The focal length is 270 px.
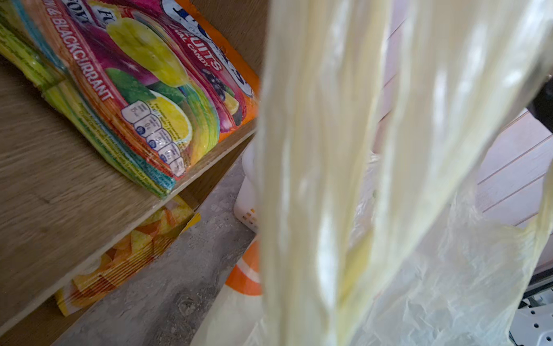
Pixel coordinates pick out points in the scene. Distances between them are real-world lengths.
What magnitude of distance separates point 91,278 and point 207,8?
23.7 cm

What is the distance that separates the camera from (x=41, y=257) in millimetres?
120

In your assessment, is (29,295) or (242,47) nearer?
(29,295)

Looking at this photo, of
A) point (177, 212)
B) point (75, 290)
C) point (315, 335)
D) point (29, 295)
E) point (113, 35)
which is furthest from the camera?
point (177, 212)

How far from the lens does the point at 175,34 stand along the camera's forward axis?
0.645 ft

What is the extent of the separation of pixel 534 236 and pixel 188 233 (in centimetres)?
34.1

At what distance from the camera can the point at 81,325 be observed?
0.845 feet

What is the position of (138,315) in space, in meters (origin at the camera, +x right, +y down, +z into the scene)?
(-0.128, 0.125, 0.283)

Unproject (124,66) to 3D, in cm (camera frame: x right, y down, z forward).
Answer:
(-7.9, -5.3, 15.2)

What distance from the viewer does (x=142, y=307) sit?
0.289m

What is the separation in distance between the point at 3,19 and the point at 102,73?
0.143 ft

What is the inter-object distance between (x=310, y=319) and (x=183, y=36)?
196 millimetres

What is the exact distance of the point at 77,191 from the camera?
140 millimetres

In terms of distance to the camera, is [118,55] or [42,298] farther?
[118,55]

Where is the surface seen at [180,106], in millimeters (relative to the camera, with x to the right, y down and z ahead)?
(-55, -37, 168)

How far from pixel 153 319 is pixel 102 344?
0.042m

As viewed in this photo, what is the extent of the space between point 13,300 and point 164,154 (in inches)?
2.95

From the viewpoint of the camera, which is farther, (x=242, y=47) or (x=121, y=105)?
(x=242, y=47)

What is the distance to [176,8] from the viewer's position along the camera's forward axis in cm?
22.3

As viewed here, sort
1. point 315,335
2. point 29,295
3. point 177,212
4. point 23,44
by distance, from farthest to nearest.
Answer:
point 177,212 → point 23,44 → point 29,295 → point 315,335

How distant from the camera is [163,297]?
304mm

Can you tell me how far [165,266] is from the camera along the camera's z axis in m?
0.322

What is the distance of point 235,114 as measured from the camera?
0.699 ft
